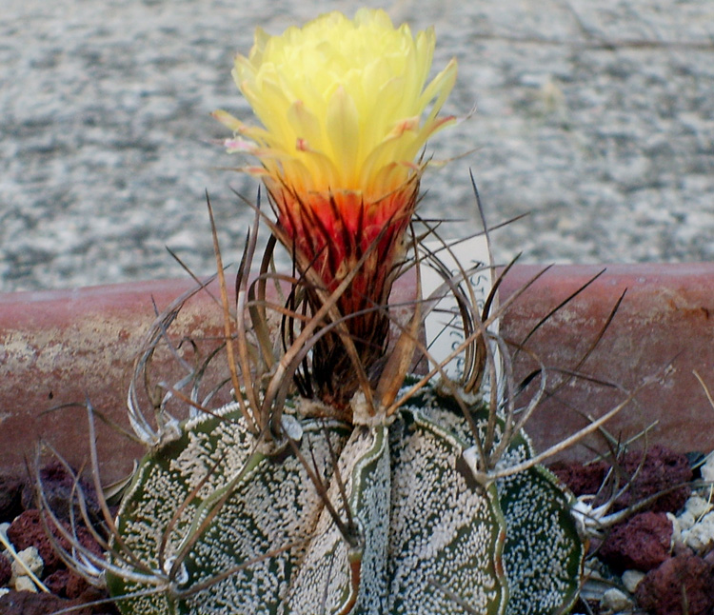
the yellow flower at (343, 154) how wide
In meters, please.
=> For the yellow flower at (343, 154), the width is 0.037 m.
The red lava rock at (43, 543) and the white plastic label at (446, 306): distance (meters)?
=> Straight-line distance, the red lava rock at (43, 543) to the white plastic label at (446, 306): 0.097 m.
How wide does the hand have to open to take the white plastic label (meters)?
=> Width-wise, the white plastic label comes in at 0.016 m.
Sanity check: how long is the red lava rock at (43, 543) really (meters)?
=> The real-world length of the red lava rock at (43, 543) comes to approximately 0.020 m.
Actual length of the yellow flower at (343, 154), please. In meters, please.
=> The estimated length of the yellow flower at (343, 154) is 0.063 m.
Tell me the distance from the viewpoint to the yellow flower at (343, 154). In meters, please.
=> The depth of the yellow flower at (343, 154) is 0.222 m.
